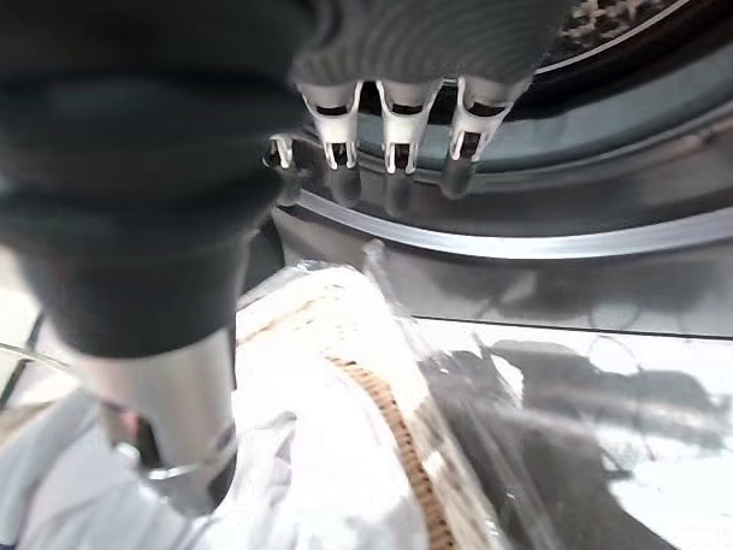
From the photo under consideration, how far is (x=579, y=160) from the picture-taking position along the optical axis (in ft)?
0.88

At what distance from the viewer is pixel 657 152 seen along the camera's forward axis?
249 millimetres

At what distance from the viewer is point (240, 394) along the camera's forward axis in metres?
0.24

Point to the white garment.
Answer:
(296, 492)

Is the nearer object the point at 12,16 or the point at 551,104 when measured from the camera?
the point at 12,16

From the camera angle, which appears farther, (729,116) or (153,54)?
(729,116)

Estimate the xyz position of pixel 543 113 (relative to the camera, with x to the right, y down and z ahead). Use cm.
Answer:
(12.2, -11.1, 27.6)

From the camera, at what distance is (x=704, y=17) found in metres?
0.22

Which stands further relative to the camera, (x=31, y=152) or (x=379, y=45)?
(x=379, y=45)

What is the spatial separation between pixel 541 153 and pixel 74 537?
0.37 metres

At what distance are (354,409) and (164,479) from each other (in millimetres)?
138

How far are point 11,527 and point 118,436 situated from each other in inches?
9.44

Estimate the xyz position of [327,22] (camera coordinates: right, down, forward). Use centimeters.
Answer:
(-0.6, -3.8, 6.0)

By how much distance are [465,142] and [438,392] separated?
123 millimetres

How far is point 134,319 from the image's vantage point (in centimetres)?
5.5

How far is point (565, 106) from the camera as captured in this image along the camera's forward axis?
0.879 ft

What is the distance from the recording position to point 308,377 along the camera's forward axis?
0.712ft

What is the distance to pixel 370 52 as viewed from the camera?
0.224ft
